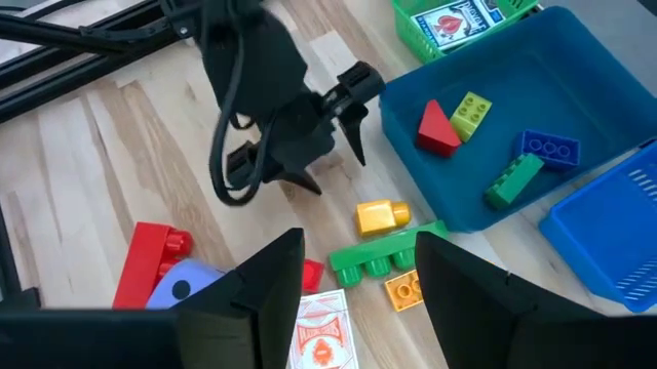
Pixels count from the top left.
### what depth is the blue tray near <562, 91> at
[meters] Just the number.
0.428

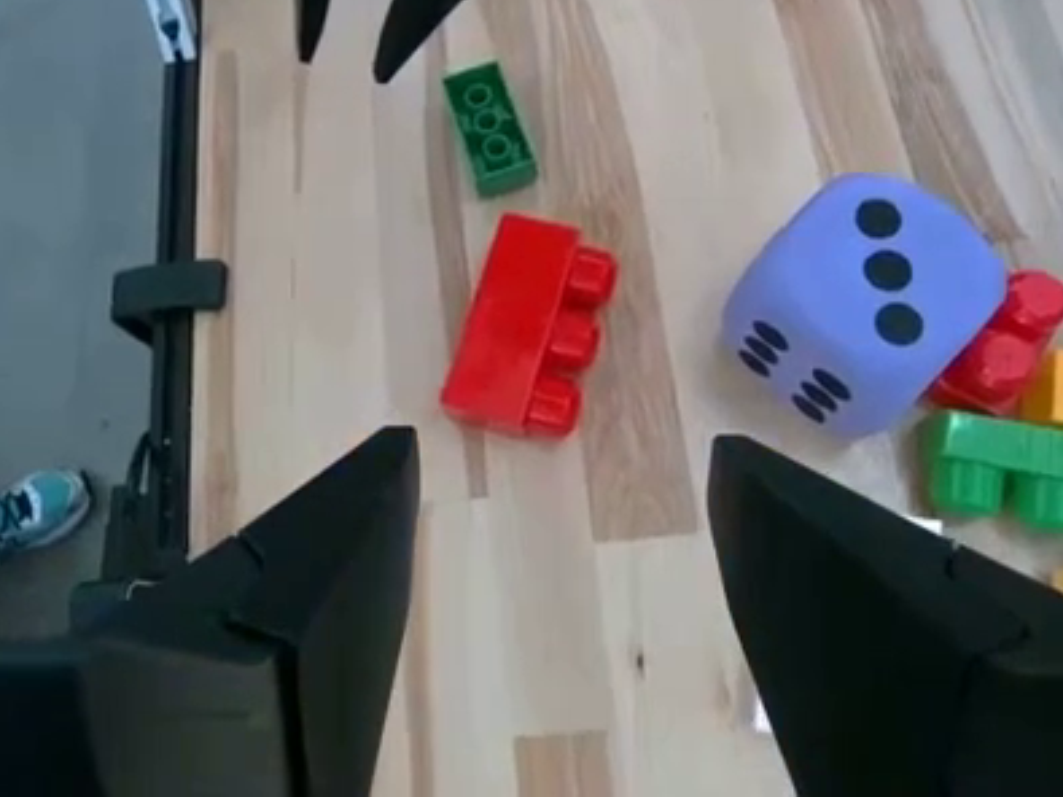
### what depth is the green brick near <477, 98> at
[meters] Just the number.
0.446

